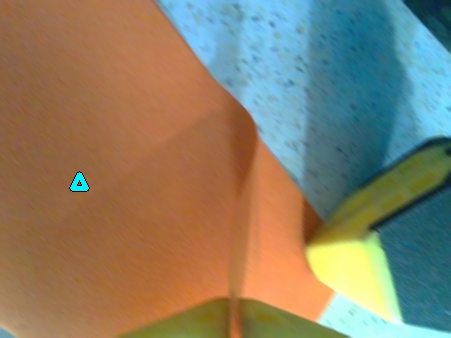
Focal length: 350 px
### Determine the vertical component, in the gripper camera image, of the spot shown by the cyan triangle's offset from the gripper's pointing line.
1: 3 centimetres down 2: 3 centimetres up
2

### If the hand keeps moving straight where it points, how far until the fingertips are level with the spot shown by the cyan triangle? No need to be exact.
2 centimetres.

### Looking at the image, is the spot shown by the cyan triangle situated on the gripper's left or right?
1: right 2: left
2

